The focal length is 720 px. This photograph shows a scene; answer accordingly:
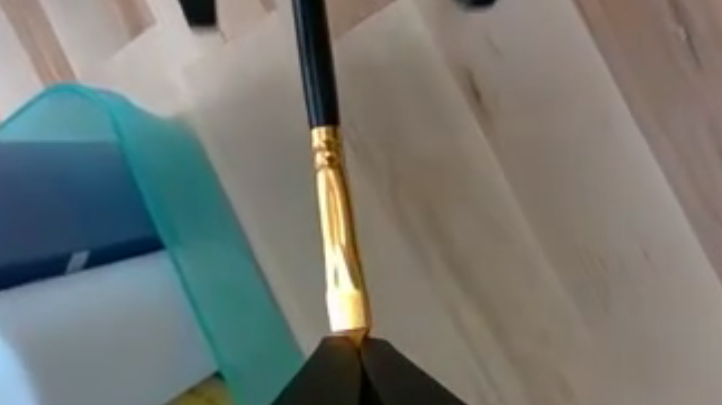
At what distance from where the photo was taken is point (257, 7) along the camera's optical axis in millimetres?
275

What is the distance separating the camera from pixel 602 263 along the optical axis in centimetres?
24.9

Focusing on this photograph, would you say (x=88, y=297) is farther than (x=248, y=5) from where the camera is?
No

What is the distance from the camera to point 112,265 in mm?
213

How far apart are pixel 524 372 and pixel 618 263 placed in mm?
49

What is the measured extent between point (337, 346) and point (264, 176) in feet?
0.60

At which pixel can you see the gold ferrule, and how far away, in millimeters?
(339, 299), 105 millimeters

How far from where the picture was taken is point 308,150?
10.75 inches

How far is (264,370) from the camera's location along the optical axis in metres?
0.24

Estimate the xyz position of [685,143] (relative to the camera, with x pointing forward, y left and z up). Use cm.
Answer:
(24.1, -10.2, 1.8)

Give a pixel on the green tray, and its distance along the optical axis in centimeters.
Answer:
(174, 188), 23.9 centimeters

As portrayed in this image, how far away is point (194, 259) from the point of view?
0.23 meters

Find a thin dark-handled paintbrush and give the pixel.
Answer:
(304, 54)

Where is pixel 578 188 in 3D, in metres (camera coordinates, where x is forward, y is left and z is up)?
(0.250, -0.072, 0.004)

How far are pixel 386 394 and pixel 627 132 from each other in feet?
0.61

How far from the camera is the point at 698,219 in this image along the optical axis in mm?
241

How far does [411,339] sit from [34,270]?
13.6 cm

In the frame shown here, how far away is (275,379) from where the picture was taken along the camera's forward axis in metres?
0.24

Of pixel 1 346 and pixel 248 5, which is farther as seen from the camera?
pixel 248 5

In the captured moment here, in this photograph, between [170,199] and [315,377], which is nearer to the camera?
[315,377]
